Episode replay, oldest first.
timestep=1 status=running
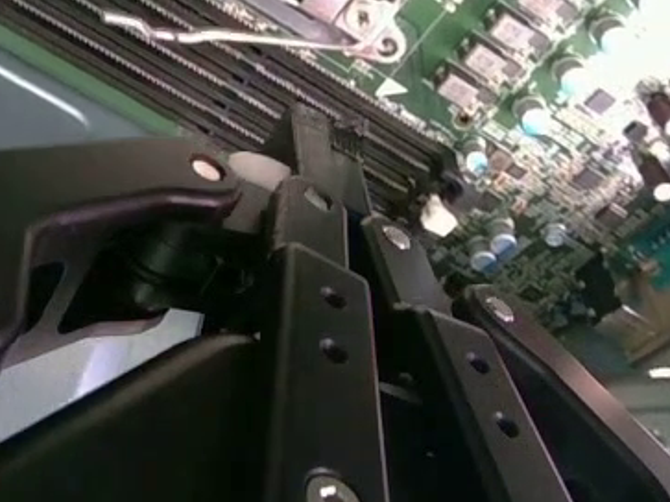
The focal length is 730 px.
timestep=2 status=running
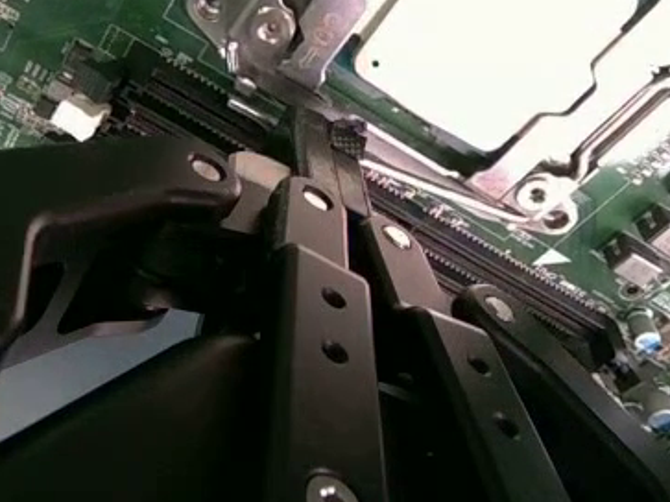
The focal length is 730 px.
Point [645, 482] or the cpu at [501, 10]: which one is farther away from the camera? cpu at [501, 10]
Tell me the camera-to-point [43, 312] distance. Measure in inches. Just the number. 3.5
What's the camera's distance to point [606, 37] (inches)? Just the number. 5.6
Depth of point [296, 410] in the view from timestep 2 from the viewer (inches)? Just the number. 2.9
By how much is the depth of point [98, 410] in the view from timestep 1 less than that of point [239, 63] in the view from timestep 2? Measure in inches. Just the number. 3.0
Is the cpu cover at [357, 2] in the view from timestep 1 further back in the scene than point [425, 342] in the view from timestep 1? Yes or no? yes
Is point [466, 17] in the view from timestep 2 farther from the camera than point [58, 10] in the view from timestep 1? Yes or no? no
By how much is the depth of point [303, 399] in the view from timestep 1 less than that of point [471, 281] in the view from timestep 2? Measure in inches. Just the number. 4.4
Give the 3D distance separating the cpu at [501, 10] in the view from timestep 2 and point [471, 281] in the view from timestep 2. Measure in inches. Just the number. 2.9
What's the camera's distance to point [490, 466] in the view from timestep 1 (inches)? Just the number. 3.2
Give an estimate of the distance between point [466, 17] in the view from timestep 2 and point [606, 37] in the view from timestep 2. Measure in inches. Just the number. 1.1
